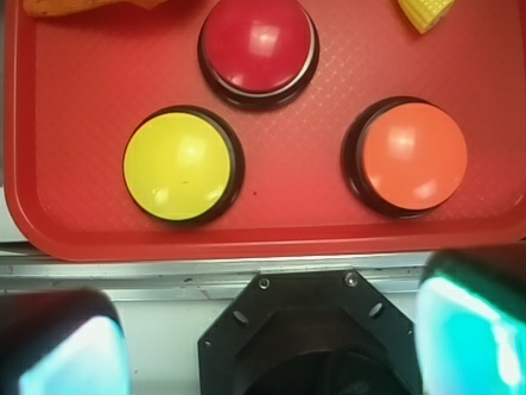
<question>So that the arms' paths don't cross, which object should the left-hand arm in the image handle, the corn toy or the red button at pixel [257, 44]?
A) the red button
B) the corn toy</question>
<answer>A</answer>
<question>In a left-right flipped copy of this picture, which side would the corn toy be on relative to the yellow button at pixel [182, 167], left or right?
A) left
B) right</question>
<answer>A</answer>
<question>Claim one: the corn toy is bigger than the yellow button at pixel [182, 167]. Claim two: the yellow button at pixel [182, 167] is bigger than the corn toy. Which claim is true, claim two or claim one?
A) claim two
B) claim one</question>
<answer>A</answer>
<question>Suppose the planner flips the frame vertically. Which side, right or left, holds the red tray at pixel [70, 214]?
A) left
B) right</question>
<answer>A</answer>
<question>If a gripper can open just wide enough to grasp the corn toy, can it open wide enough to grasp the yellow button at pixel [182, 167]?
A) no
B) yes</question>
<answer>A</answer>
<question>Of the two upright gridlines in a rule-of-thirds overlay, which one, right or left, is more distant from the red tray at pixel [70, 214]?
A) left
B) right</question>
<answer>B</answer>
